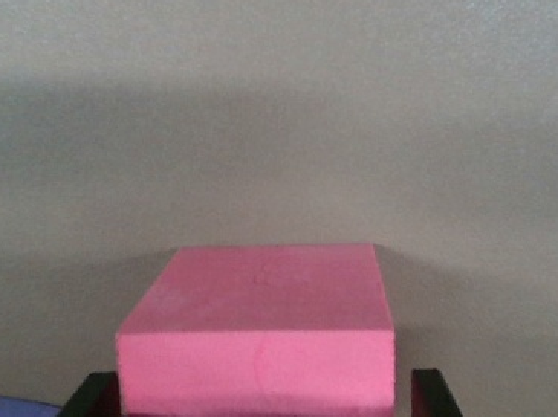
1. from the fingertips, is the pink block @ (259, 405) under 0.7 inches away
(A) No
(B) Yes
(A) No
